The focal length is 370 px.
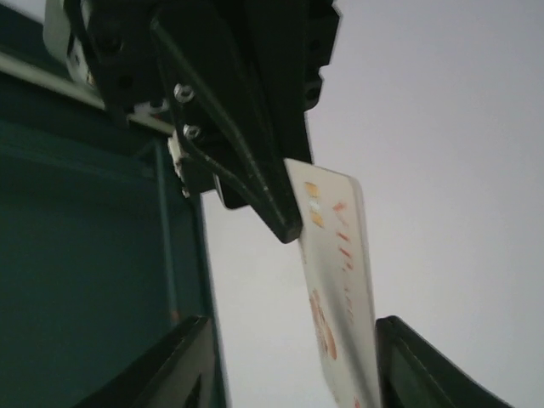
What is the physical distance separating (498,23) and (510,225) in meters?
0.28

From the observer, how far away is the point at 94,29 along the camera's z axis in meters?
0.11

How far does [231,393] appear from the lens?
0.63m

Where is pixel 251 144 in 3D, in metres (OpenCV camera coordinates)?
(-0.006, -0.018, 0.111)

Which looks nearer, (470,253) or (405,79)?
(470,253)

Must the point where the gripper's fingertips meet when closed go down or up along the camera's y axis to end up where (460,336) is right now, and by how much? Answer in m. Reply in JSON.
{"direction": "down", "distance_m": 0.124}

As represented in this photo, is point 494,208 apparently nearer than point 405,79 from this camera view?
Yes

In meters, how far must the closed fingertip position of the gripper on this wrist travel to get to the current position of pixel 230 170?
0.07

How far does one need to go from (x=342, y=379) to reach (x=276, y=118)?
80 mm

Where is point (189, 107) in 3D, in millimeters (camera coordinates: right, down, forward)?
(-31, -36, 140)

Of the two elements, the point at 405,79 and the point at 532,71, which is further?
the point at 405,79

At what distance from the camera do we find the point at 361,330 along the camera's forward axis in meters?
0.08

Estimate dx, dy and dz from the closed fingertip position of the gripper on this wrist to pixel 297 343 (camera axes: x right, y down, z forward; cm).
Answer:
(3.5, 18.3, 47.6)

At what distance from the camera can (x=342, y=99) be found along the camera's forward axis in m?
0.61

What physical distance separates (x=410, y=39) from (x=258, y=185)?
55.1cm

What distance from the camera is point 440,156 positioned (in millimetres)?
489

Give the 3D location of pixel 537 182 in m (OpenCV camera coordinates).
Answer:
(0.310, -0.025, 0.411)

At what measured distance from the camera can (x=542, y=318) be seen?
38.1 cm

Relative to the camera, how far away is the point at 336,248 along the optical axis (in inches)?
3.28

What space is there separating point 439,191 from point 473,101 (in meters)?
0.13

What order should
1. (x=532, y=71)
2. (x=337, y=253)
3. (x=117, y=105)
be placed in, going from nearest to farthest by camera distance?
(x=337, y=253) → (x=117, y=105) → (x=532, y=71)

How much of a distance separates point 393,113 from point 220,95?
49.0cm

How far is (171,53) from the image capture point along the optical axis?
0.11 meters

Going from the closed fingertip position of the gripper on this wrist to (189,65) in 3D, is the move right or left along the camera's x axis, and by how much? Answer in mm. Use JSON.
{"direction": "left", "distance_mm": 31}

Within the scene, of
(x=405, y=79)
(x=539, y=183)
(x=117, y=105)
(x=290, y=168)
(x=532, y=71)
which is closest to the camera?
(x=290, y=168)

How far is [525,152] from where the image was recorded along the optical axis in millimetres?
425
